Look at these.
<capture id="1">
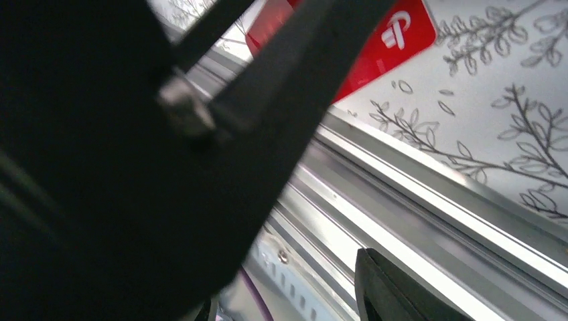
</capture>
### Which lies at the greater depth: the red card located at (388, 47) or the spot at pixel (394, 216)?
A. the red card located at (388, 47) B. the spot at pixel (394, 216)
B.

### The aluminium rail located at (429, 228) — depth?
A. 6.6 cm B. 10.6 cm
B.

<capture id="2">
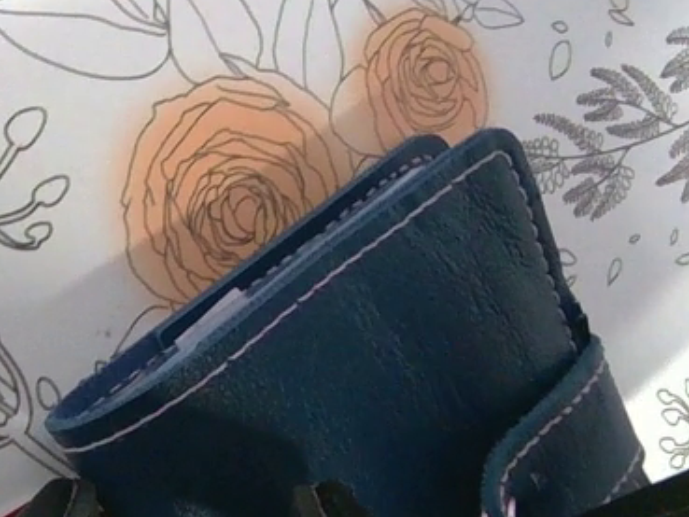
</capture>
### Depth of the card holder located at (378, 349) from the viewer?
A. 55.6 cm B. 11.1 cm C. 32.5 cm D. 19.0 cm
B.

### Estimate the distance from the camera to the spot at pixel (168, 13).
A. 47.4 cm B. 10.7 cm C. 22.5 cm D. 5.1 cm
B.

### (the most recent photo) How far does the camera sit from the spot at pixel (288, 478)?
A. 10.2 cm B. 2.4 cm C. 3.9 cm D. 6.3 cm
A.

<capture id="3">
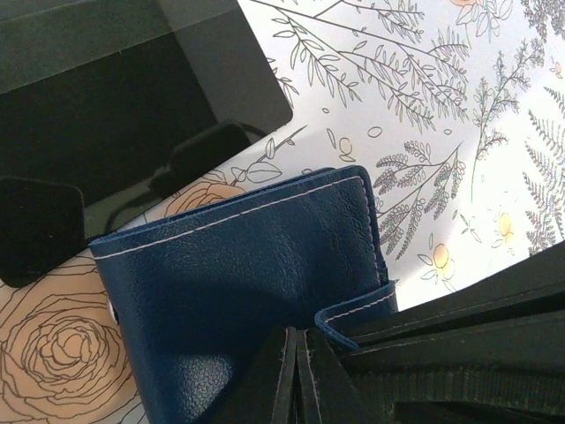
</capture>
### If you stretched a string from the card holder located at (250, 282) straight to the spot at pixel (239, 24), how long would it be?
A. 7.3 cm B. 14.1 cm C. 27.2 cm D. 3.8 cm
A.

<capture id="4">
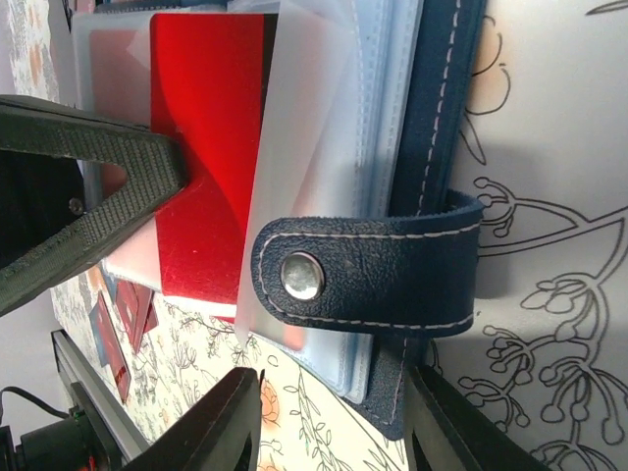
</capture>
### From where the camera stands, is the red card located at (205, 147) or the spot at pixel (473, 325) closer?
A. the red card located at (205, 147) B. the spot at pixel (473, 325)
B.

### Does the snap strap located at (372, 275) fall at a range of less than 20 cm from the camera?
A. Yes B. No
A.

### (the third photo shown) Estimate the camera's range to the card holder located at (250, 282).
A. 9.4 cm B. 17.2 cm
A.

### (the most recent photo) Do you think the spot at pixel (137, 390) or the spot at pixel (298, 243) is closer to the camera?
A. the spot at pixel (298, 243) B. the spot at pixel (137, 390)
A.

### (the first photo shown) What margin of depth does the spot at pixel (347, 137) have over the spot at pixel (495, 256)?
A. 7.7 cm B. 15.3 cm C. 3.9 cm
C.

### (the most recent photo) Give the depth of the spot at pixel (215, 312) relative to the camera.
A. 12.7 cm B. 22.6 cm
A.

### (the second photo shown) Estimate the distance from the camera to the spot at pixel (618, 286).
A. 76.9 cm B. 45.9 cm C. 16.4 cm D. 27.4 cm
C.

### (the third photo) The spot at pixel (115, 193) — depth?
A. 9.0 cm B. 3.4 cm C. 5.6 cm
A.

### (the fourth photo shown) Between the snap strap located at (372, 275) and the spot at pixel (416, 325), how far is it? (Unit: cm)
1.1 cm.

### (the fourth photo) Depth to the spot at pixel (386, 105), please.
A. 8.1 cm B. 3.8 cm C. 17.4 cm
A.

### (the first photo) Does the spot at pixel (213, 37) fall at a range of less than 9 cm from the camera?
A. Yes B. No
B.

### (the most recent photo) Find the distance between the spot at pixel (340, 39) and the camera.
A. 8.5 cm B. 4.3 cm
A.

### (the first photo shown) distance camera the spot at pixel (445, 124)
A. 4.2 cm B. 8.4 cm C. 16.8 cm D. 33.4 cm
B.

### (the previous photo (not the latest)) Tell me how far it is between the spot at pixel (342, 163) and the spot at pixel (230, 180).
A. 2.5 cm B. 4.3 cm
B.

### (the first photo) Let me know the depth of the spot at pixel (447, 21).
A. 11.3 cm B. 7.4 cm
B.

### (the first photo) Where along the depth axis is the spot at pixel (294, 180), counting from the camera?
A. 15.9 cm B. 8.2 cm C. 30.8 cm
A.

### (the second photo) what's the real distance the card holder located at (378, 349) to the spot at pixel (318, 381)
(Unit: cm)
1.0 cm.

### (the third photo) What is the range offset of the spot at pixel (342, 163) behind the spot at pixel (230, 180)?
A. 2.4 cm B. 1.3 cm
A.

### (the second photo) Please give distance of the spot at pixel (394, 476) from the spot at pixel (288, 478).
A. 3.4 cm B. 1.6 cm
B.

